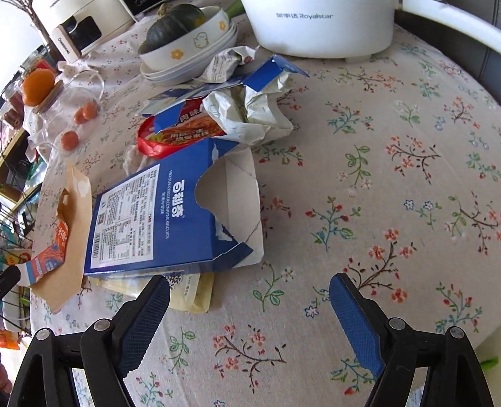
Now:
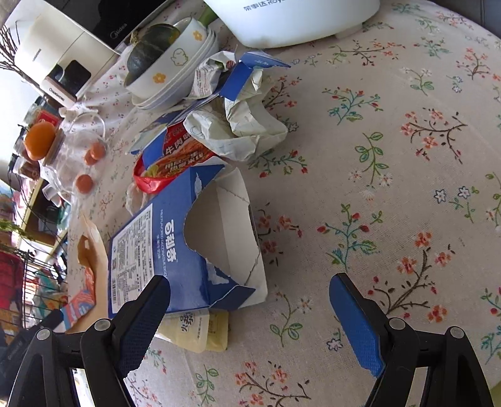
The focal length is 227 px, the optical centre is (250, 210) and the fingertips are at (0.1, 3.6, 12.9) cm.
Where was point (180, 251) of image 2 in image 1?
[188, 208]
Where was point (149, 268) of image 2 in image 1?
[147, 223]
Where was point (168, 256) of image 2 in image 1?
[173, 212]
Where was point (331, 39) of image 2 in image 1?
[341, 61]
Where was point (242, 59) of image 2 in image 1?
[274, 59]
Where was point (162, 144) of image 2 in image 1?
[179, 113]
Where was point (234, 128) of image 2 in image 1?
[249, 115]
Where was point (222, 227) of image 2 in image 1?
[226, 195]
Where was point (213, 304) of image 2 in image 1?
[217, 257]
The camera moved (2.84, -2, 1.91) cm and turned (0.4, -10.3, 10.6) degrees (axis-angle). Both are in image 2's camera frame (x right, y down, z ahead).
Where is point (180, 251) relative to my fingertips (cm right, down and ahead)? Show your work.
In image 1: (188, 208)
Lens distortion: small
Without the rotation = (188, 208) rotated by (-0.4, 10.3, -10.6) degrees = (231, 217)
Shift in x = 231 - 180 = 51 px
Pixels from centre = 231 - 250 = -19 px
Depth = (focal length × move right - pixels from centre × move ahead) / shift = (227 × 2.84 - (-19) × 1.91) / 51 = (644.68 - (-36.29)) / 51 = 680.97 / 51 = 13.4 cm
Right of the camera ≈ -4.4 cm
Down from the camera ≈ 2.5 cm
From the fingertips = (right, down, depth) - fingertips = (-4.4, 2.5, 13.4) - (0.1, 3.6, 12.9) = (-4.5, -1.1, 0.5) cm
Between the fingers? maybe
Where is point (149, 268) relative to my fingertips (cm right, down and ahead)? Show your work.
In image 1: (147, 223)
Lens distortion: large, but it mostly cancels out here
Without the rotation = (147, 223) rotated by (-0.4, 10.3, -10.6) degrees = (197, 238)
Shift in x = 197 - 149 = 48 px
Pixels from centre = 197 - 250 = -53 px
Depth = (focal length × move right - pixels from centre × move ahead) / shift = (227 × 2.84 - (-53) × 1.91) / 48 = (644.68 - (-101.23)) / 48 = 745.91 / 48 = 15.5 cm
Right of the camera ≈ -7.6 cm
Down from the camera ≈ 4.4 cm
From the fingertips = (right, down, depth) - fingertips = (-7.6, 4.4, 15.5) - (0.1, 3.6, 12.9) = (-7.7, 0.8, 2.6) cm
Between the fingers? no
